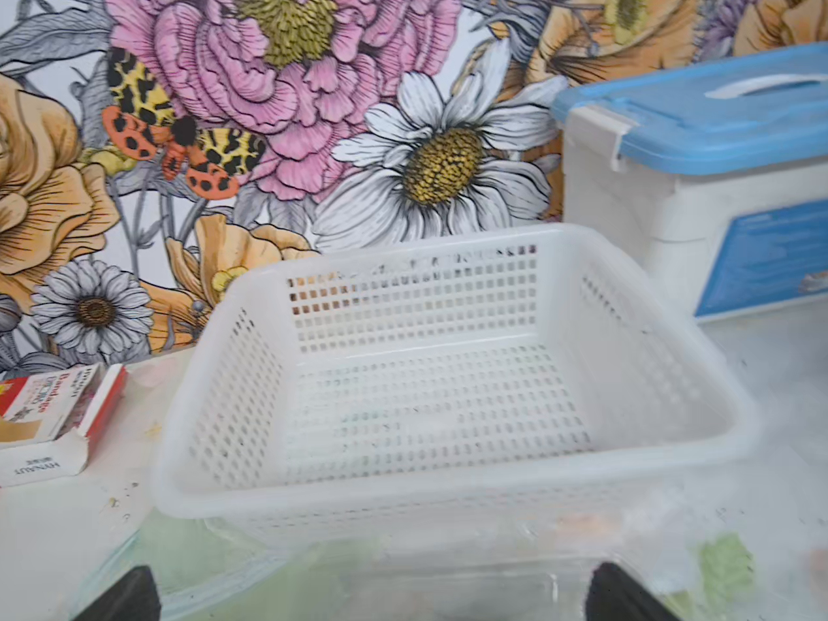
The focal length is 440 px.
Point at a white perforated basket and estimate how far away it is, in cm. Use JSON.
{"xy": [433, 379], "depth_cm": 43.9}
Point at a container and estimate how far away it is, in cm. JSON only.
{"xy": [772, 175], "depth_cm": 33.9}
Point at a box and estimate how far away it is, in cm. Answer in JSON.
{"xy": [23, 431], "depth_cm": 40.8}
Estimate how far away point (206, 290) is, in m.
0.554
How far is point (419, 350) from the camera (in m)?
0.476
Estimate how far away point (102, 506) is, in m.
0.379
